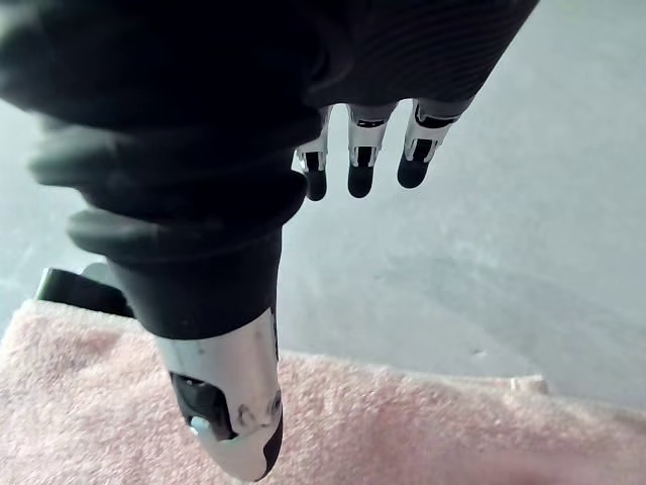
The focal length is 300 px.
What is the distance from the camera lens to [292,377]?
185mm

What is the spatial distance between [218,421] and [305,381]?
0.122 metres

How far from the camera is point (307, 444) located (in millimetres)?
167

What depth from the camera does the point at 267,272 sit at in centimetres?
6.3

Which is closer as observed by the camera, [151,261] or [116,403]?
[151,261]

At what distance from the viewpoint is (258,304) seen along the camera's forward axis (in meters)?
0.063

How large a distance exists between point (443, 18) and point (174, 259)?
6.1cm

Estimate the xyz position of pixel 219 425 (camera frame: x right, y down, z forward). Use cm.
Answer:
(-2.2, 3.9, 7.0)

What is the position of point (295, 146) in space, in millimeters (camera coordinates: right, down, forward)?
(-4, -19, 52)

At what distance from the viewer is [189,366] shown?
0.207 feet

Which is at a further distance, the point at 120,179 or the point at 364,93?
the point at 364,93

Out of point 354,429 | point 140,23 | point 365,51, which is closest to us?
point 140,23

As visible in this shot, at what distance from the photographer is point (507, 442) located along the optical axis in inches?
6.64

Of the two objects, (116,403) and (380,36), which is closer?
(380,36)

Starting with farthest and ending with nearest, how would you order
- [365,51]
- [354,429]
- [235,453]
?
[354,429]
[235,453]
[365,51]

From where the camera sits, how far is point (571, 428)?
169mm

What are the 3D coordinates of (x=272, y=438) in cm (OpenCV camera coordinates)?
(-1.2, 4.9, 8.0)

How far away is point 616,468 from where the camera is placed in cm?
16.1

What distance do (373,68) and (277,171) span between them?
2.9 centimetres

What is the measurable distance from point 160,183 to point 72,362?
0.648ft

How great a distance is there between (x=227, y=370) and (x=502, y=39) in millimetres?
90

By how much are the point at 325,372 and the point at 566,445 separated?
0.456 feet

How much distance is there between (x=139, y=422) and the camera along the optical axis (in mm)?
166
